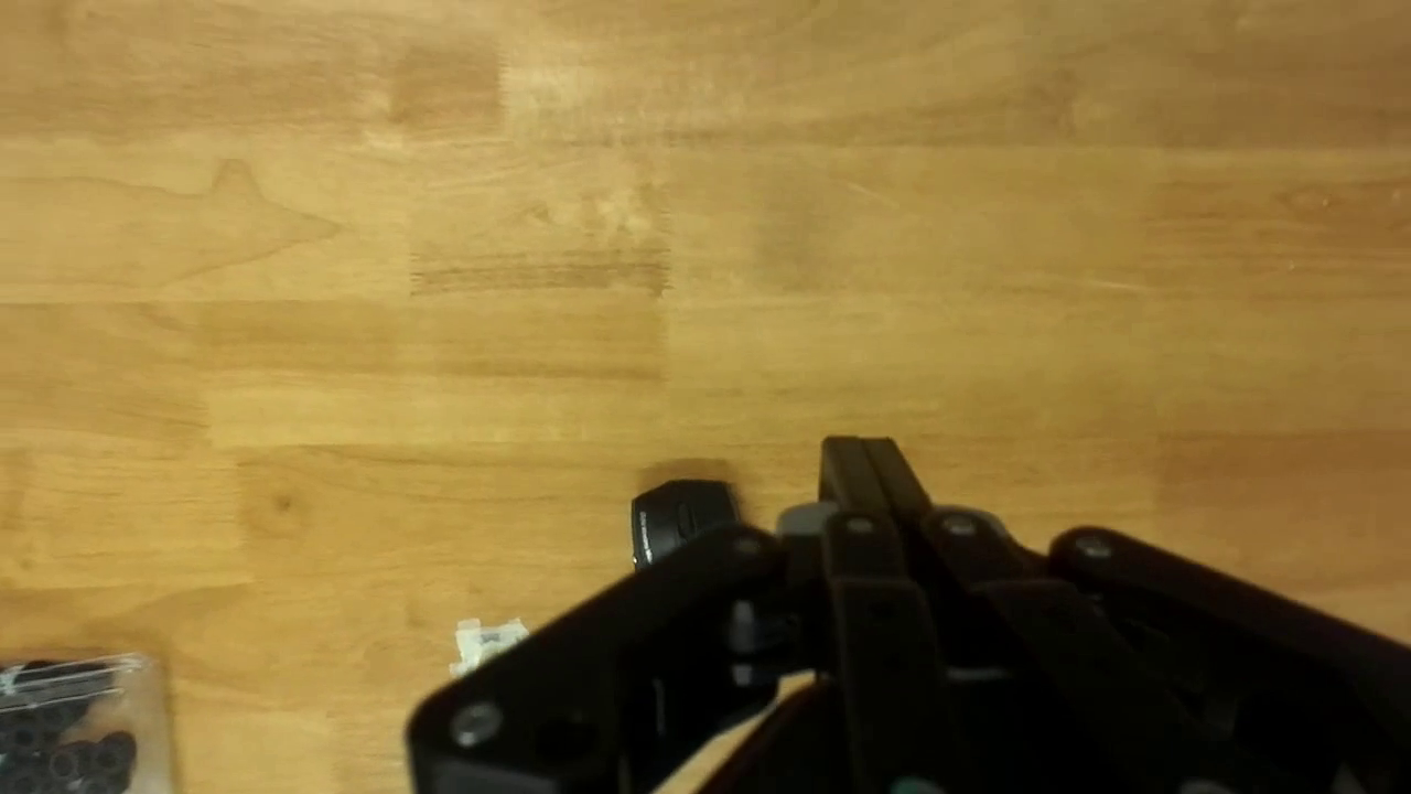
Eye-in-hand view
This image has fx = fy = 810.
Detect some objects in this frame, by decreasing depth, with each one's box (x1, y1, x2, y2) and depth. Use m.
- clear plastic container: [0, 655, 173, 794]; 0.453 m
- black computer mouse: [631, 480, 740, 569]; 0.427 m

